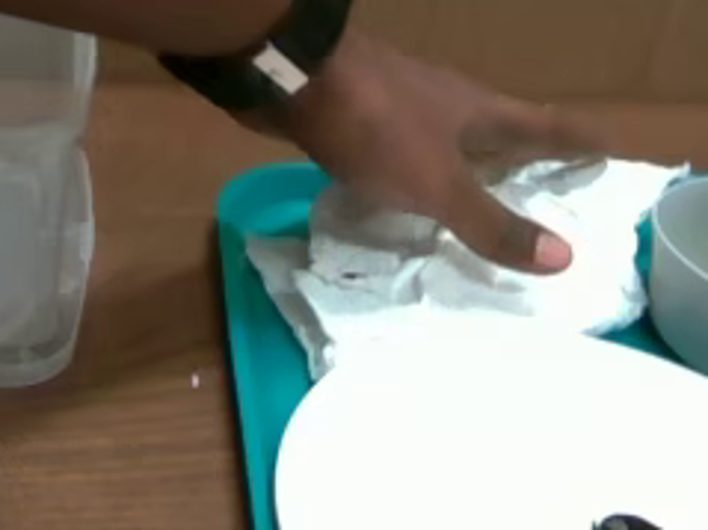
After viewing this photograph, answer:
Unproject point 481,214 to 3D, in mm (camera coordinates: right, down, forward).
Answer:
(43, -18, 362)

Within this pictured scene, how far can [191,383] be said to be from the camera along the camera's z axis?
367 millimetres

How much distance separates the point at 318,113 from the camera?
321 mm

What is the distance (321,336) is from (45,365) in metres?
0.104

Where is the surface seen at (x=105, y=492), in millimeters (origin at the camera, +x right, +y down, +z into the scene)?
(-82, 76, 313)

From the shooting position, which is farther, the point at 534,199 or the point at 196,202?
the point at 196,202

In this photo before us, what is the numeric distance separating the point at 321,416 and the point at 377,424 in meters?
0.022

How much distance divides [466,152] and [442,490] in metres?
0.120

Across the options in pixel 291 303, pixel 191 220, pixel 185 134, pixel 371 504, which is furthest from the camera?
pixel 185 134

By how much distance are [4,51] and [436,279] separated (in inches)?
9.33

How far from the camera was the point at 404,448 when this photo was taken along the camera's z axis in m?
0.337

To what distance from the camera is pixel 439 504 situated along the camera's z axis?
1.063 ft

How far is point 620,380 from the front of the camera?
1.219 ft

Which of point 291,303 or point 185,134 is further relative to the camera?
point 185,134

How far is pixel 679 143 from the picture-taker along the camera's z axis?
620 millimetres

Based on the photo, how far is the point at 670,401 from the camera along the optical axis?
1.206ft

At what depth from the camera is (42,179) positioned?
30.4cm

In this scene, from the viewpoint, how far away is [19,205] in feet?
1.011

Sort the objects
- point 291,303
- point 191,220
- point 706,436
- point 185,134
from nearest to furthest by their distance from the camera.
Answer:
point 706,436 < point 291,303 < point 191,220 < point 185,134

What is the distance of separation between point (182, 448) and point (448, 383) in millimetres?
97

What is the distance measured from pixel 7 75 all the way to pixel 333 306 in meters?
0.216

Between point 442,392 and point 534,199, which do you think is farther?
point 534,199

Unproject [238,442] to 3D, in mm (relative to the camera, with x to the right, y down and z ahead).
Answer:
(-42, 63, 345)
